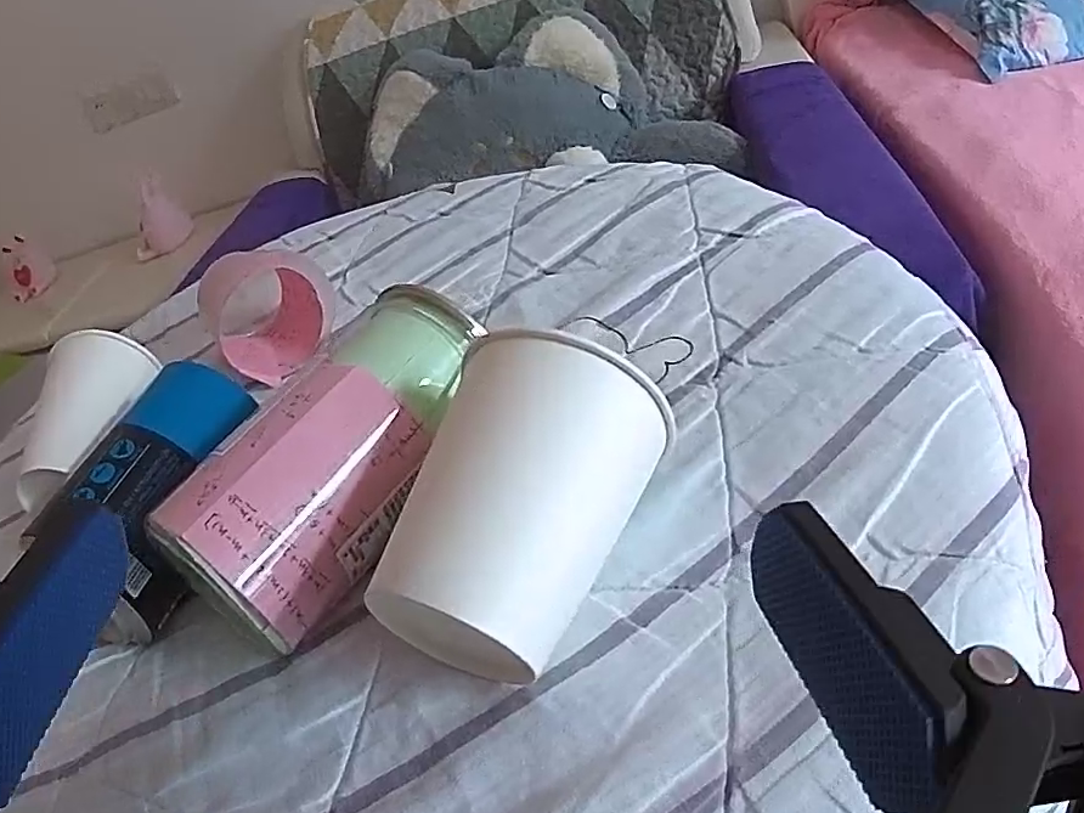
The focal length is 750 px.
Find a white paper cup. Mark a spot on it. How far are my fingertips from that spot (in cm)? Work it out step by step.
Where the fingertips would meet: pixel (441, 503), depth ≈ 12.9 cm
White paper cup: pixel (553, 436), depth ≈ 20.1 cm
Forward = object depth - fingertip depth = 20.1 - 12.9 = 7.2 cm
Right of the fingertips ≈ 3.1 cm
Down from the fingertips ≈ 0.2 cm
Straight-line distance = √(forward² + right² + down²) = √(7.2² + 3.1² + 0.2²) = 7.8 cm
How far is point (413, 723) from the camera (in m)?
0.195
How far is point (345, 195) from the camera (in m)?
1.192
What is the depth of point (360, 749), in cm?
19.2
